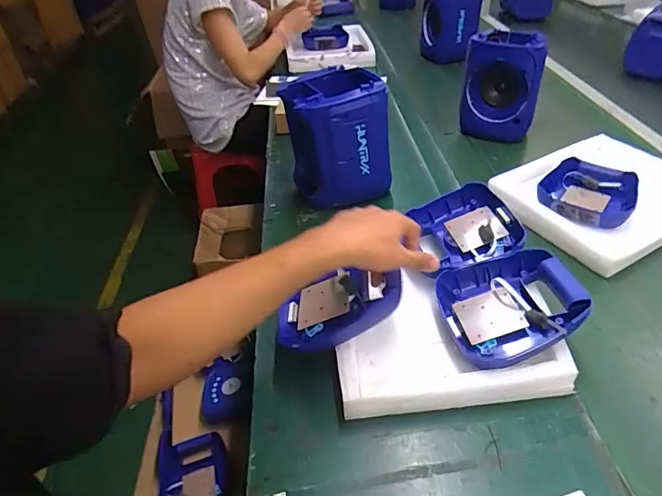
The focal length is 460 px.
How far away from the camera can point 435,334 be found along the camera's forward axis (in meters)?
0.61

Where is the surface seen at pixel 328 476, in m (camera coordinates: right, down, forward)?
(-0.001, 0.249, 0.501)

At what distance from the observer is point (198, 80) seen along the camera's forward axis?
1.65 meters

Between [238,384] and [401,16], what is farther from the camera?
[401,16]

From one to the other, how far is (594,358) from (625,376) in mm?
43

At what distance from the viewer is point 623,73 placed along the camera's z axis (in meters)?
1.40

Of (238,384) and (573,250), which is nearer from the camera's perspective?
(573,250)

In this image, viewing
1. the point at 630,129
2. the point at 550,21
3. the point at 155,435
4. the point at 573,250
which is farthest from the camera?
the point at 550,21

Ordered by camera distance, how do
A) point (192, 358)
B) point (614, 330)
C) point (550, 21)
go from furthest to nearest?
1. point (550, 21)
2. point (614, 330)
3. point (192, 358)

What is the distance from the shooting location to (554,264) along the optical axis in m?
0.61

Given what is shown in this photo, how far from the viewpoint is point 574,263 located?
0.73m

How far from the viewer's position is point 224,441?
46.81 inches

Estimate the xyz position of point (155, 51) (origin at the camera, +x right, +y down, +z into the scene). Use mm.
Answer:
(-835, -945, 2346)

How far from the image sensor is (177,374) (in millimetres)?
474

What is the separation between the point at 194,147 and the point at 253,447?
58.60 inches

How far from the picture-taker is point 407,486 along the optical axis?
484 mm

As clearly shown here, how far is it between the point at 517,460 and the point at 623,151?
0.81 m

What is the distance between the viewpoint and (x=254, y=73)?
1.62 m

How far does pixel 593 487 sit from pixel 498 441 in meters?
0.10

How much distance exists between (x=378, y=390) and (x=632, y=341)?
0.38 meters

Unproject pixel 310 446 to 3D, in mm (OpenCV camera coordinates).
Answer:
(-22, 228, 530)

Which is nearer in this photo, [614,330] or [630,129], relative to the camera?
[614,330]

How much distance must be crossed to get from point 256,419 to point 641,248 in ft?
2.18
